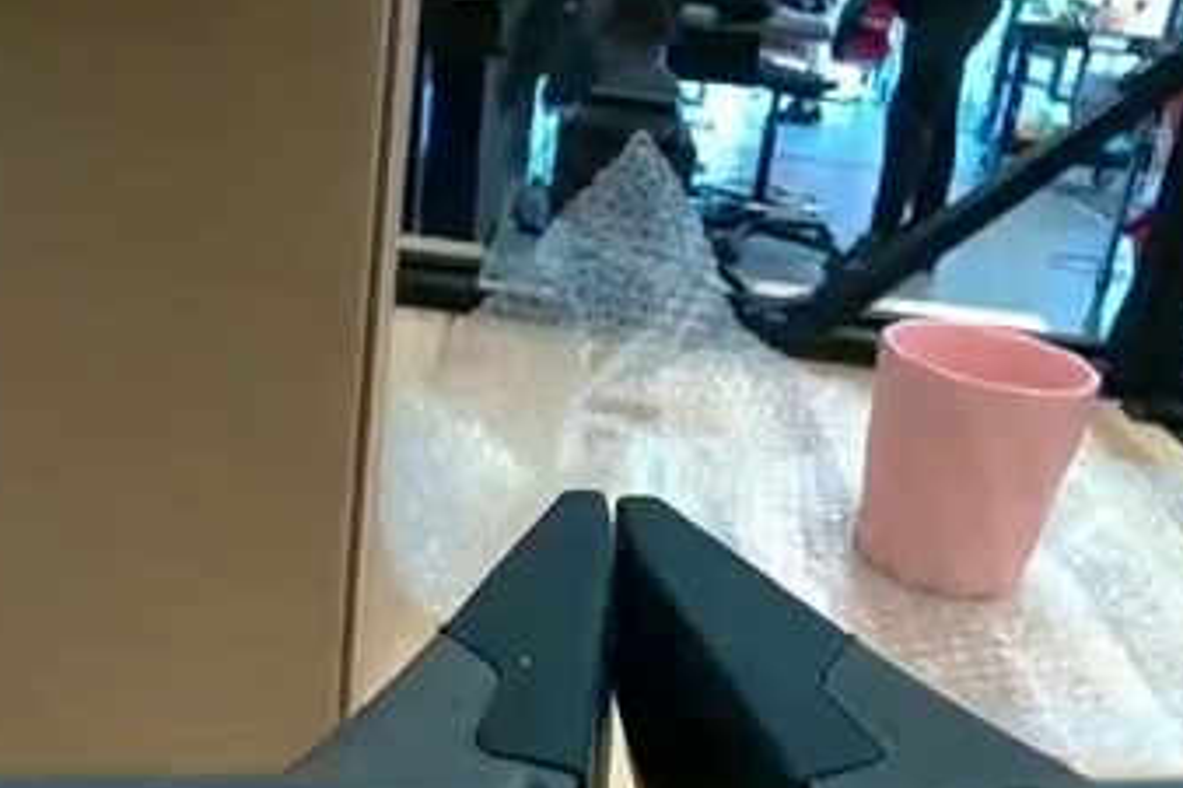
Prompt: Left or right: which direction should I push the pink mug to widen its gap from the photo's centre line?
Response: Right

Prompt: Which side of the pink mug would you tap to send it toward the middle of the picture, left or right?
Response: Right

